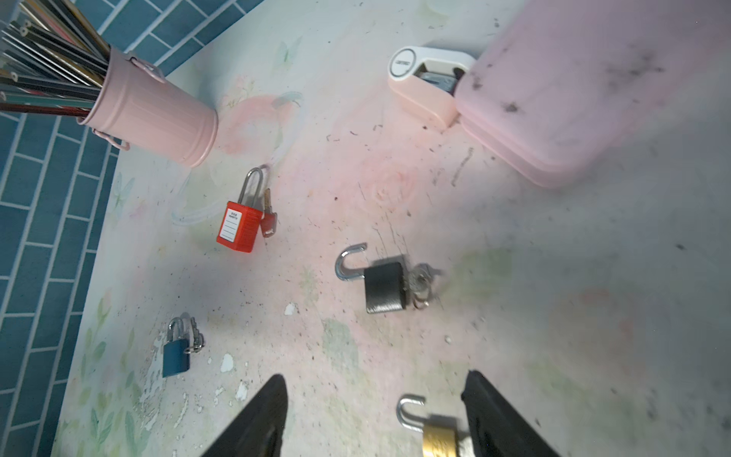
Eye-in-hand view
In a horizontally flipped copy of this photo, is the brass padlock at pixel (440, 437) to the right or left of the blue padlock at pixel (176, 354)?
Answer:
left
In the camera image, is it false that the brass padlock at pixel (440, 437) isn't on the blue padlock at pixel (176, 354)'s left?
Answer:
no
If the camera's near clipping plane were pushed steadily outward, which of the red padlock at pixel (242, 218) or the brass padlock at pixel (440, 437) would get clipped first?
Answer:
the brass padlock
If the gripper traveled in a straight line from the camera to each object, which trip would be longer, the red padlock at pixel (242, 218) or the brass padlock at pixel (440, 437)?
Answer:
the red padlock
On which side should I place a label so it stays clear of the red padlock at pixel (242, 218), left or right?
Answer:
right
